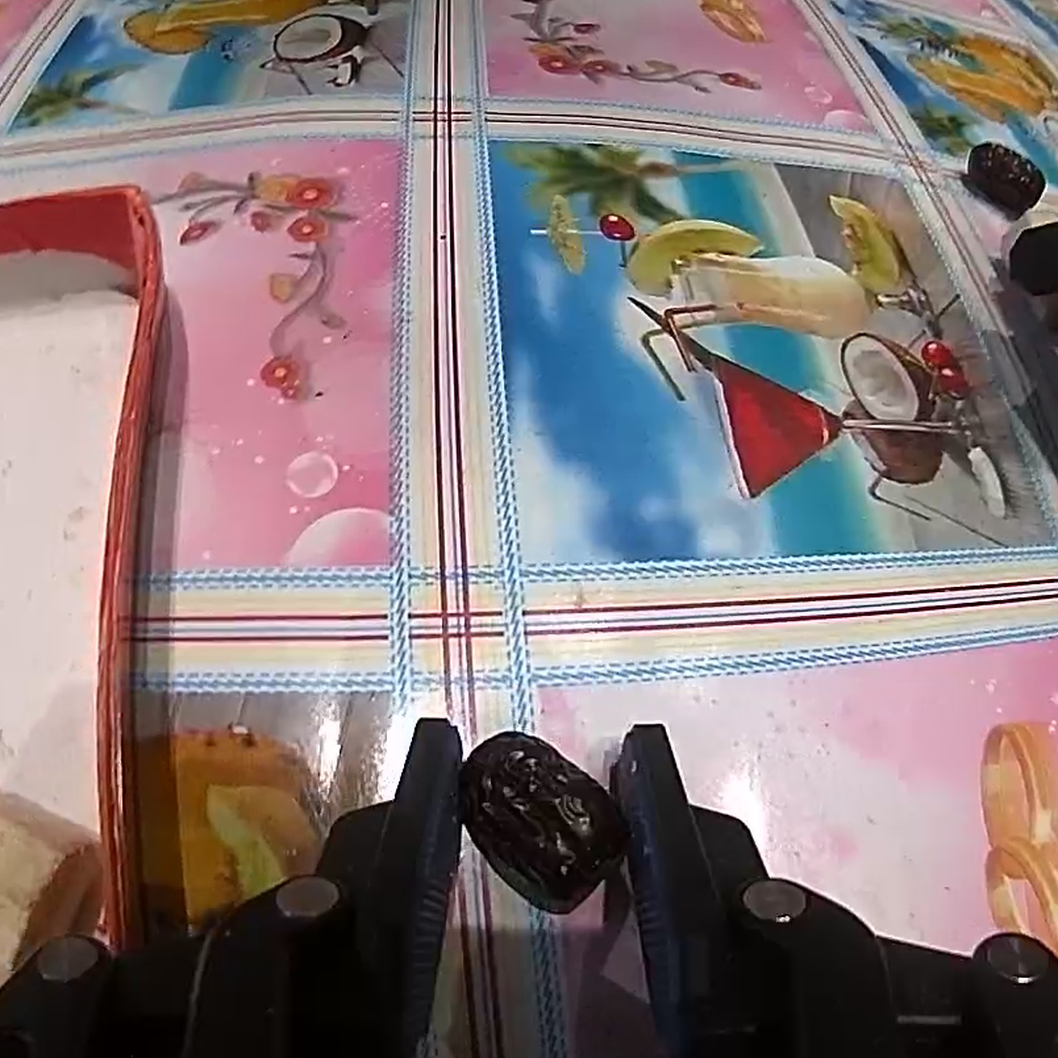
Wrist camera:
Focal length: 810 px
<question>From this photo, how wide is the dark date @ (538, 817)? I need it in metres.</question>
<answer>0.026 m.</answer>
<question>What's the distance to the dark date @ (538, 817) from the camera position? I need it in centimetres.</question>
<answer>11.0 cm.</answer>
